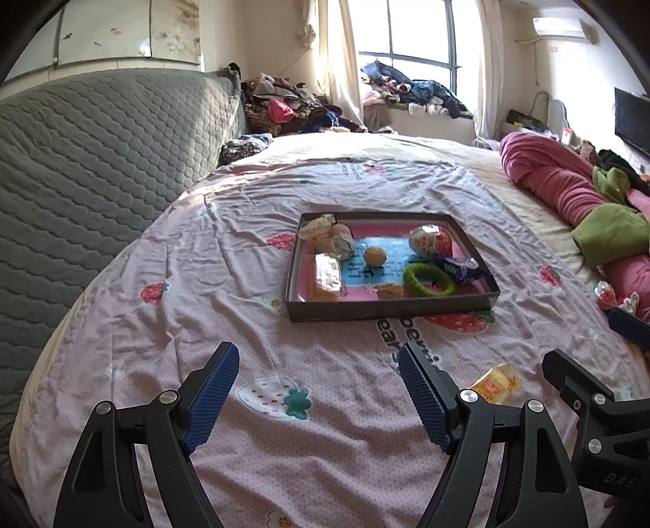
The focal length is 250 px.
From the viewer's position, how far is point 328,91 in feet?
6.40

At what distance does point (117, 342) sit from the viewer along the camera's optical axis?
28.6cm

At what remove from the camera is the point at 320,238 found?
40.8 centimetres

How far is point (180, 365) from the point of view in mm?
267

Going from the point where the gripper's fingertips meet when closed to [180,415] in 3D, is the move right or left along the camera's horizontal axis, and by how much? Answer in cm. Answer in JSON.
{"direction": "left", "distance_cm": 4.4}

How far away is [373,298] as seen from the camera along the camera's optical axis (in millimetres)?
343

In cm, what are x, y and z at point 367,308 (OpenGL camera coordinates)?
(6.5, -4.4, -31.4)

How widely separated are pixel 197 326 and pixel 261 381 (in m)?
0.13

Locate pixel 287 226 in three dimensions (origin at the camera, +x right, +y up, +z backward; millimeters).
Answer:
(-58, 98, -507)

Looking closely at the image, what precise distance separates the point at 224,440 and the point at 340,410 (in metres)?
0.12

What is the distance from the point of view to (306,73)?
186.1 centimetres

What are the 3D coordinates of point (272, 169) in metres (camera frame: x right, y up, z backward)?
(-0.154, 0.372, -0.831)

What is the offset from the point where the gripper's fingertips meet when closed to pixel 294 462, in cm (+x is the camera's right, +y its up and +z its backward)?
(-2.0, -14.1, -5.5)

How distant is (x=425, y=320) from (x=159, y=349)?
0.36m

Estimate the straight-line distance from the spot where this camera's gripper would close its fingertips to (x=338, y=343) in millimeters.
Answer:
172

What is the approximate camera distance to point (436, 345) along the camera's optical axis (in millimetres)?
280

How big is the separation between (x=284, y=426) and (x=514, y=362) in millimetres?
293

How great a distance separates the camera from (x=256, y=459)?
0.19 m

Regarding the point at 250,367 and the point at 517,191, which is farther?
the point at 517,191

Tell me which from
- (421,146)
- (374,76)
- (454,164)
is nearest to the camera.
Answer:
(454,164)

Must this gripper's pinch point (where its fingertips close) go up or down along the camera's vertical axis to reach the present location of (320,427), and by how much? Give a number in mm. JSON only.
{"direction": "down", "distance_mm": 116}

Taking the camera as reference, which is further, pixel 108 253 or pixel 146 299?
pixel 108 253

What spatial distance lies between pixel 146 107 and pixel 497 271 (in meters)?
0.95

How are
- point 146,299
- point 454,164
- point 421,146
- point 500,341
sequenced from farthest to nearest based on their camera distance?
point 421,146, point 454,164, point 146,299, point 500,341

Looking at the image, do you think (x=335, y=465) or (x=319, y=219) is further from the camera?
(x=319, y=219)

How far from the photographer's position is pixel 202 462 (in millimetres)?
178

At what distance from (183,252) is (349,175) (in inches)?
20.25
